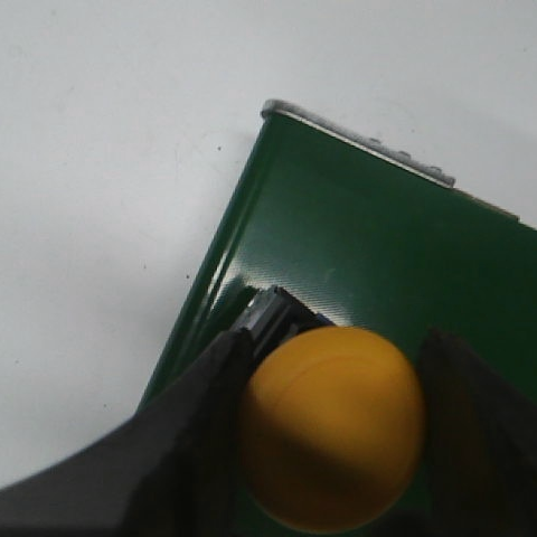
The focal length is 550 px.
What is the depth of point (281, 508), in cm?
10.8
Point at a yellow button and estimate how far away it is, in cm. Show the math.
Pixel: (331, 413)
Endpoints: (239, 429), (423, 429)
Size in the image = 423 - 239 = 184 px
Physical size ≈ 3.8 cm
Depth = focal length × physical size / size in the image = 550 × 3.8 / 184 = 11.4 cm
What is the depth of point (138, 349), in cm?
25.5
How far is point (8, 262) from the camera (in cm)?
24.7
